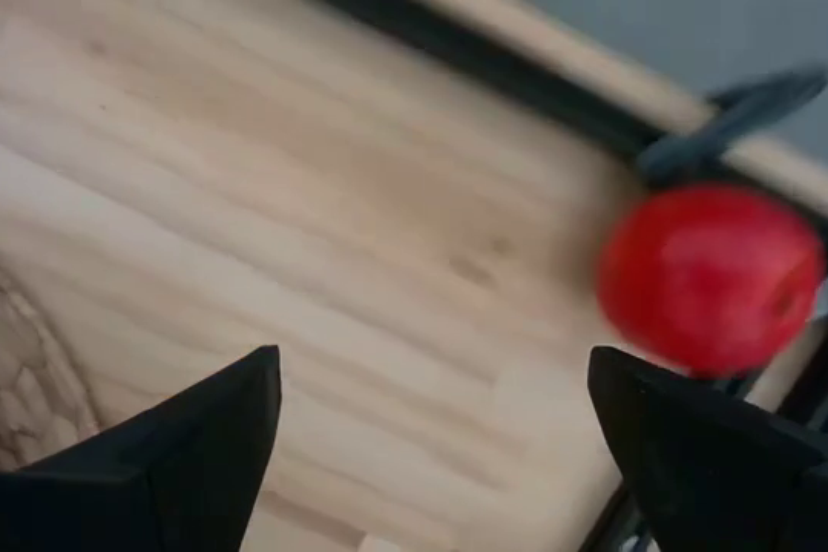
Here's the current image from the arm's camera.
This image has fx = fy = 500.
forward end effector travel left to the dark red fruit located at (712,273) ... 8 cm
lateral correction for the dark red fruit located at (712,273) ... right by 11 cm
